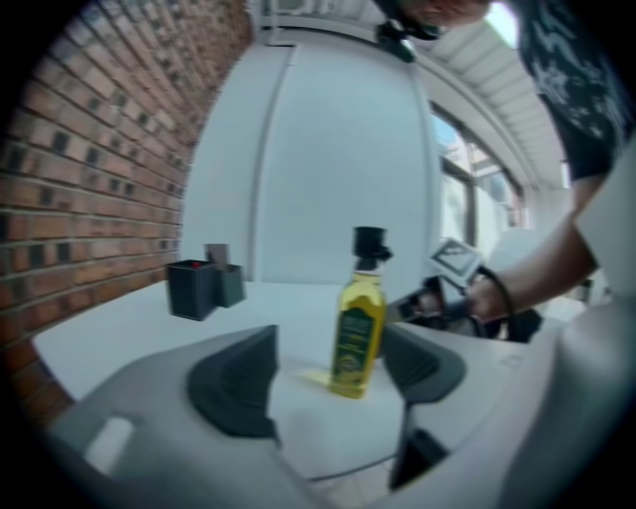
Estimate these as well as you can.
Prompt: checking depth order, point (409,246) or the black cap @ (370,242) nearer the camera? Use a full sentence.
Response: Comparing how far point (409,246) and the black cap @ (370,242) are from the camera, the nearer is the black cap @ (370,242).

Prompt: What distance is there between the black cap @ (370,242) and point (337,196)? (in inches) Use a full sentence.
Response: The distance of the black cap @ (370,242) from point (337,196) is about 21.6 inches.

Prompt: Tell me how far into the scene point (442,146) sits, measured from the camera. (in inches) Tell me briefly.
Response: The distance between the lens and point (442,146) is 41.3 inches.

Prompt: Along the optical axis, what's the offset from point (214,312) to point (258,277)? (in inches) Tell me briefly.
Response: The extra depth of point (258,277) over point (214,312) is 11.6 inches.

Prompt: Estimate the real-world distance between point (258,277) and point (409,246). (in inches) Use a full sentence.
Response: The real-world distance between point (258,277) and point (409,246) is approximately 29.3 inches.

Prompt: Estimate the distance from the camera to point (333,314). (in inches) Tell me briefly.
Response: The camera sees point (333,314) at a depth of 15.2 inches.

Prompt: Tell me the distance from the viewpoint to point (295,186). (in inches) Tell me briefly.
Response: The camera sees point (295,186) at a depth of 24.0 inches.

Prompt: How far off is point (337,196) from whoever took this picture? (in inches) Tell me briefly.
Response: The image puts point (337,196) at a depth of 25.2 inches.

